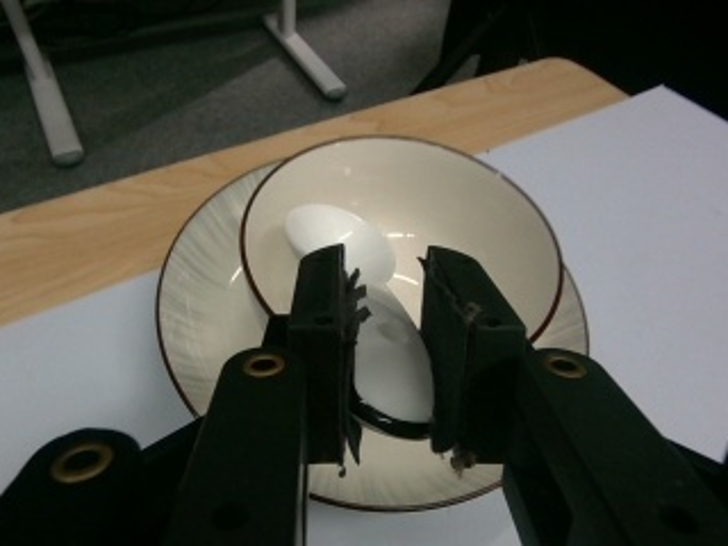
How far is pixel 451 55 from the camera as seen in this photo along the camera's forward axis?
130.0 centimetres

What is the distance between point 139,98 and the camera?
1373mm

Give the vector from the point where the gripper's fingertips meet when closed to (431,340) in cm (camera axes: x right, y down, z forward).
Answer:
(1.0, 0.6, -1.4)

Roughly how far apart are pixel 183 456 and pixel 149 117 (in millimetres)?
1452

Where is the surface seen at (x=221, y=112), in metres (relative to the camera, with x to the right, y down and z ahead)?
(-0.404, -0.454, 1.378)

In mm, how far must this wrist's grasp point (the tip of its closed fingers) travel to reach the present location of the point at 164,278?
121

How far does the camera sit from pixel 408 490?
0.166 meters

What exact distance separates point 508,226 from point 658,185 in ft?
0.646

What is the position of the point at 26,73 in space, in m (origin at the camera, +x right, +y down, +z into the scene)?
(-0.989, -0.583, 1.386)

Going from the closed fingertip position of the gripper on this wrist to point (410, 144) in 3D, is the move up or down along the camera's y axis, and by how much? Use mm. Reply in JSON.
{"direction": "up", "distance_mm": 62}

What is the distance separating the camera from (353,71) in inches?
61.76

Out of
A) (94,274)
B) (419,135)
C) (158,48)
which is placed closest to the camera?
(94,274)

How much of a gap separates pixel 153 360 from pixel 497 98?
1.120ft

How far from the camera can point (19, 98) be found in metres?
1.311

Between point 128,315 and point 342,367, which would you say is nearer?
point 342,367

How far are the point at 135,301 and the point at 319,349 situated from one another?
0.182 m

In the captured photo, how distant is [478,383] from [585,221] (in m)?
0.255

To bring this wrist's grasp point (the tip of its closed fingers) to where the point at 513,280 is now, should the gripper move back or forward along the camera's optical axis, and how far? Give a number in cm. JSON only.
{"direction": "forward", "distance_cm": 8.0}

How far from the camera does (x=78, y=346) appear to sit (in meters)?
0.211

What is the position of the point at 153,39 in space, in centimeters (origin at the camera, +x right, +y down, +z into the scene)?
(-68.8, -76.2, 157.2)

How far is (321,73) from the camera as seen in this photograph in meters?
1.481

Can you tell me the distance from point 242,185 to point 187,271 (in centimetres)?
5.6

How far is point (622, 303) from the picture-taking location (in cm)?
26.7

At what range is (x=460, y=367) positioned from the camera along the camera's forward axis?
8.2cm

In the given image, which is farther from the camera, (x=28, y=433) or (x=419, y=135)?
(x=419, y=135)

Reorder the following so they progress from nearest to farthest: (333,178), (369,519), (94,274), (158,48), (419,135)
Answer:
(369,519) → (333,178) → (94,274) → (419,135) → (158,48)

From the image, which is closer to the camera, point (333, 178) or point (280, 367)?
point (280, 367)
